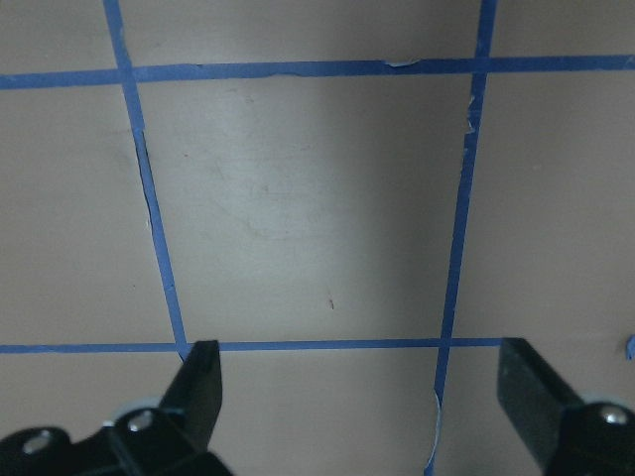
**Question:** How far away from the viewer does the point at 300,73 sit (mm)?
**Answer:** 314 mm

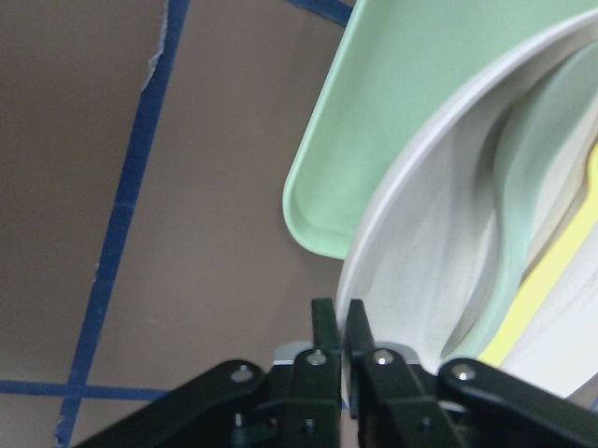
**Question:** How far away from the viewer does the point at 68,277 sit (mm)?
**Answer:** 223 mm

